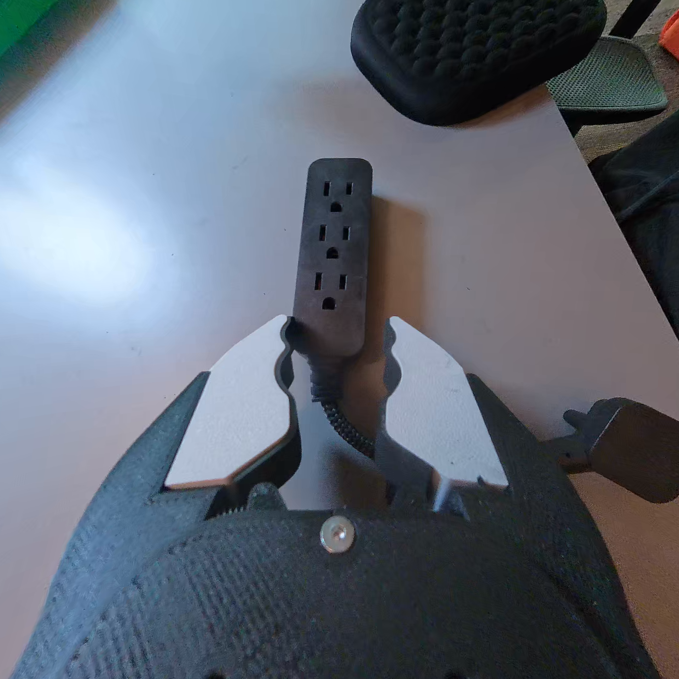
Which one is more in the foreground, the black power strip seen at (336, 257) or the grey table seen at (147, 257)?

black power strip

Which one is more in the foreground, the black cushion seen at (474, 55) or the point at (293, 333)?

point at (293, 333)

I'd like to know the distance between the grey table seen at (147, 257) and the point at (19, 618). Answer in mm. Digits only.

194

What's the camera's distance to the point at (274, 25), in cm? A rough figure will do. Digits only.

23

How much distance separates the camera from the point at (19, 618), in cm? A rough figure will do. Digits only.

14

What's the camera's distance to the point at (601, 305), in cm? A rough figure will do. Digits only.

17

